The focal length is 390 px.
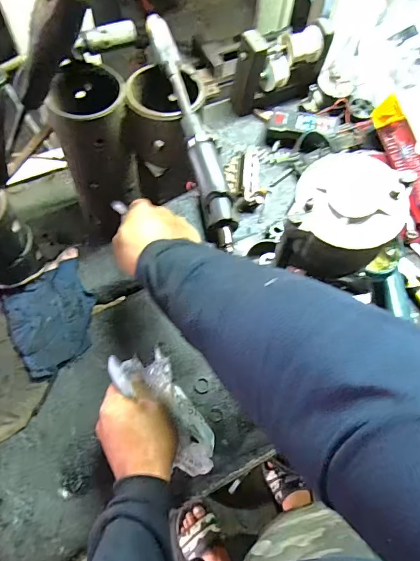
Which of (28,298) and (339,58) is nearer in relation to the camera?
(28,298)

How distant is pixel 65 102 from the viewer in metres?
0.477

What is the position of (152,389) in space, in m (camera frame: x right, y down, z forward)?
(-0.067, 0.126, 0.451)

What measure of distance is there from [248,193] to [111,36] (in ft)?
0.956

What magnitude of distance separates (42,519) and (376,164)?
0.513m

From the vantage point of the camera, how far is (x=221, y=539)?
1.098 m

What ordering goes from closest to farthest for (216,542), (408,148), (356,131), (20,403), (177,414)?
(177,414) < (20,403) < (408,148) < (356,131) < (216,542)

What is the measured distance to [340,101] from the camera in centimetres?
68.7

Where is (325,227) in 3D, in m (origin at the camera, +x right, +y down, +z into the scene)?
(0.081, -0.037, 0.274)

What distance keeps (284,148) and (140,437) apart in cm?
53.0

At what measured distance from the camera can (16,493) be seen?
1.522 ft

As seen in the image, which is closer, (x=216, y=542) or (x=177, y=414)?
(x=177, y=414)

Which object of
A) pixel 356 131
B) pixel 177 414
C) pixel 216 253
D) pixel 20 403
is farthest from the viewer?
pixel 356 131

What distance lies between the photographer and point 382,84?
0.735m

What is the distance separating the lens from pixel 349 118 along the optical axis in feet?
2.333

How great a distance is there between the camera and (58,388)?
51.8 centimetres

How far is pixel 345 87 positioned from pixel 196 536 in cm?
118.0

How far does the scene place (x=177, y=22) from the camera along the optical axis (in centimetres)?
92.3

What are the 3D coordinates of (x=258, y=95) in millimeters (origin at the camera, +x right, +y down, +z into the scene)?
(90, -342, 722)

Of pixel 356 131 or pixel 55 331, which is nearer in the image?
pixel 55 331

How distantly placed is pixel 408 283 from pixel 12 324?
578 mm

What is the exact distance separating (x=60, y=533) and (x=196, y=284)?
0.360 metres

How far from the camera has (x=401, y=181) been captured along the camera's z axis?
28.3 centimetres
